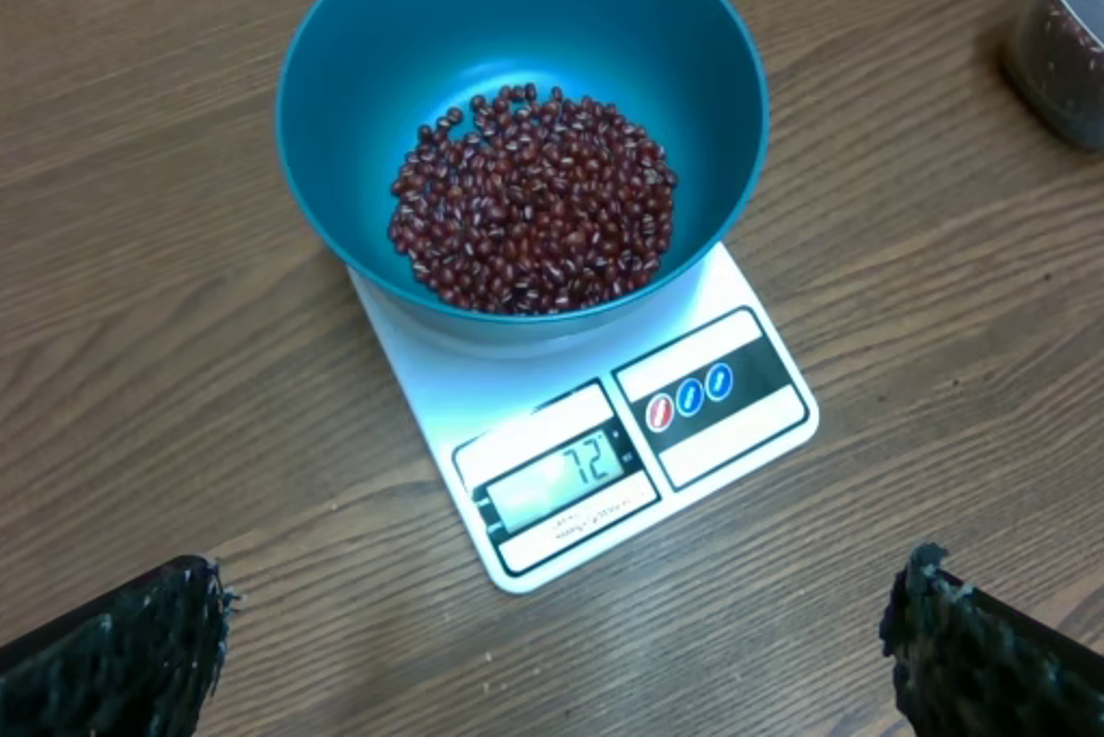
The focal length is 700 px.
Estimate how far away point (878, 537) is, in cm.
29.4
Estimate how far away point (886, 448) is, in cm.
30.7
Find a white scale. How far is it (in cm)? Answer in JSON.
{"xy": [586, 435], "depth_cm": 28.6}
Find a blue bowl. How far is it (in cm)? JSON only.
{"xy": [426, 31], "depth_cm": 29.0}
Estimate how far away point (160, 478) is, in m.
0.29
